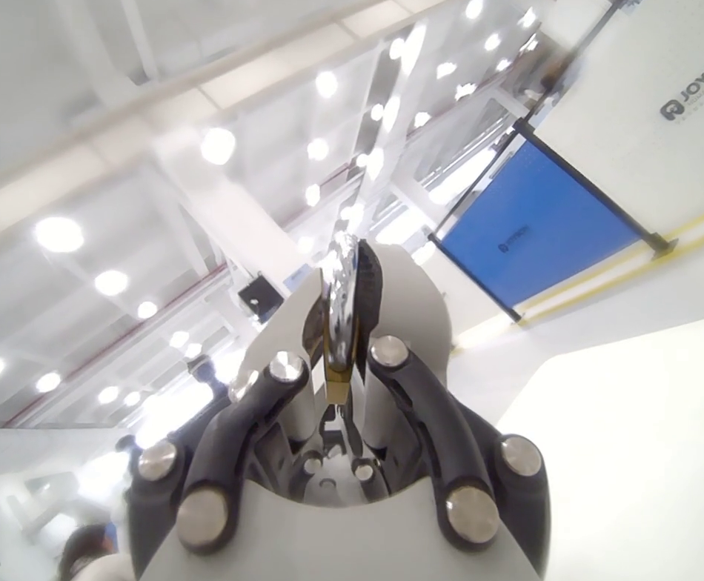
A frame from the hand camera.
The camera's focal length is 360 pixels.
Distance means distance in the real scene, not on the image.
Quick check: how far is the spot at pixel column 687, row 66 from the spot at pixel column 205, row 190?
About 298.3cm
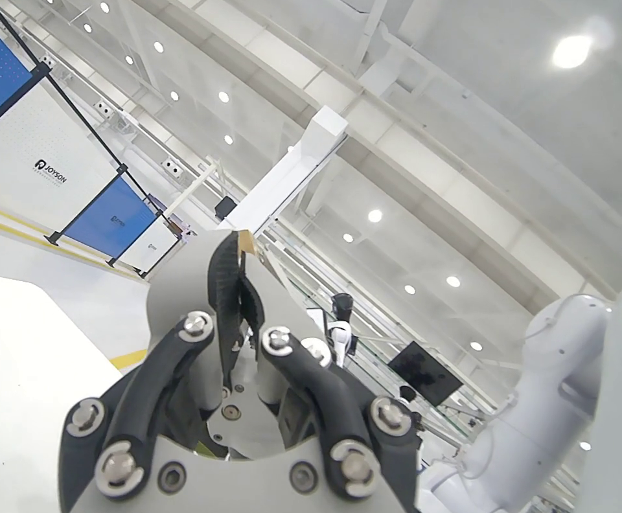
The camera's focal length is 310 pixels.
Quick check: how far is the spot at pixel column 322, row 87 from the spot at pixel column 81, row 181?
About 359.4cm
